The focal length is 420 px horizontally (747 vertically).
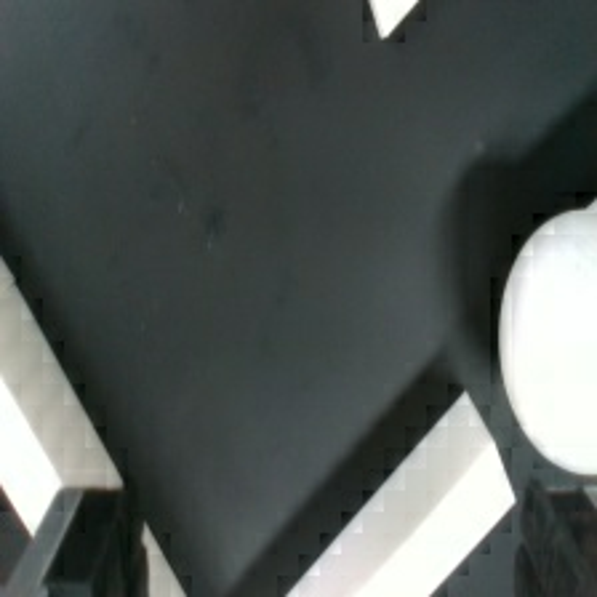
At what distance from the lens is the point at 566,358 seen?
159mm

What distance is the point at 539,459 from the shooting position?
21.9 cm

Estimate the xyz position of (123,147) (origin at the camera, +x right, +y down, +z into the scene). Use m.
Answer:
(-0.078, -0.036, 0.184)

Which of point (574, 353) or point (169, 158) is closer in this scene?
point (574, 353)

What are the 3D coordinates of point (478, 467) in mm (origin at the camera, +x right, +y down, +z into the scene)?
(76, 43, 183)

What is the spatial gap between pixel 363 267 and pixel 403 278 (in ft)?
0.064

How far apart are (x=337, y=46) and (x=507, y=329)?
98mm

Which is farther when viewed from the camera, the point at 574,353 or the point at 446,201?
the point at 446,201

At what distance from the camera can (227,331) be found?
200mm

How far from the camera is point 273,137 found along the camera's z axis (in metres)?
0.186

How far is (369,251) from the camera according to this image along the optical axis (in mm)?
197

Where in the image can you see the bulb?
(547, 334)

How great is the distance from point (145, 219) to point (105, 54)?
4.2 centimetres

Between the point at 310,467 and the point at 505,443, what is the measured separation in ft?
0.328

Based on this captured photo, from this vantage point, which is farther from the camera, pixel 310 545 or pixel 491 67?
pixel 310 545

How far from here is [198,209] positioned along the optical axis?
0.190 metres

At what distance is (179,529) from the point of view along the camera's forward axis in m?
0.216

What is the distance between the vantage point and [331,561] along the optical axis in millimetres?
209
